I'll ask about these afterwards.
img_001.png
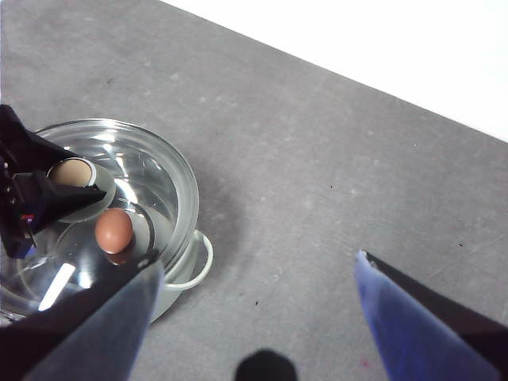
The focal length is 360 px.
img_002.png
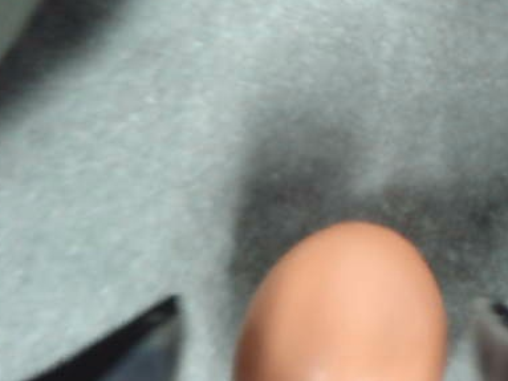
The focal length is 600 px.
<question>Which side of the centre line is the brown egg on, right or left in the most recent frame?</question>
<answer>right</answer>
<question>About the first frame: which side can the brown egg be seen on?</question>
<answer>left</answer>
